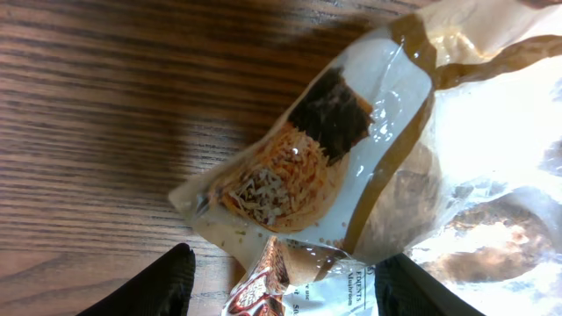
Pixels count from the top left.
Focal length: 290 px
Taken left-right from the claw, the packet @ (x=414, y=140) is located 1.3 inches to the right.
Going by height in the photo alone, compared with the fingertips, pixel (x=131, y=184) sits higher.
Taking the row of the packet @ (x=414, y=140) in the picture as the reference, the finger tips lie below it.
